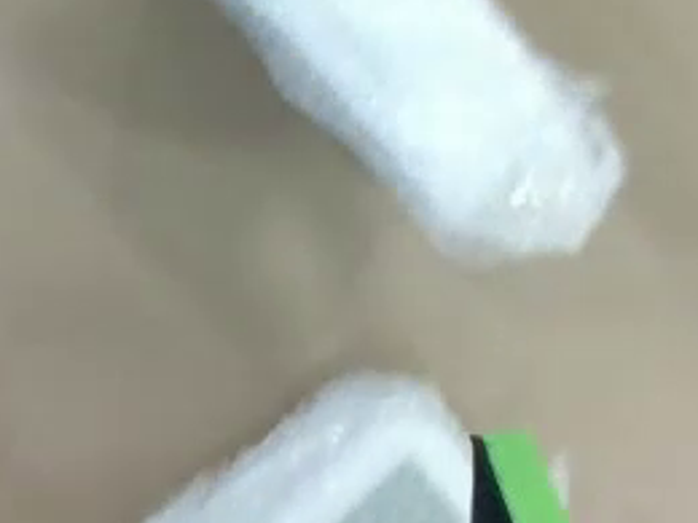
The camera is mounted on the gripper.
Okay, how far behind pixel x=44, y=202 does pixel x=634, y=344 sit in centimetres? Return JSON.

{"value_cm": 6.3}

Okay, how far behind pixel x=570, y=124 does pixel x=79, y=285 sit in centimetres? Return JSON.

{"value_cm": 5.5}

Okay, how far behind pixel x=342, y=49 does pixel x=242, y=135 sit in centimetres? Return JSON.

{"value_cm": 7.4}

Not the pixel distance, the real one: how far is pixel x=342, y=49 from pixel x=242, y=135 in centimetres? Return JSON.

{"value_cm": 8.4}

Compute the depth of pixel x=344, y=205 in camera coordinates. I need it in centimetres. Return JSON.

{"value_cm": 36.2}

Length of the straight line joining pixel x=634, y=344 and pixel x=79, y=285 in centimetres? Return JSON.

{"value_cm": 22.8}

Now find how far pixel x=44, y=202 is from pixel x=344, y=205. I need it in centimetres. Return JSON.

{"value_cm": 11.0}

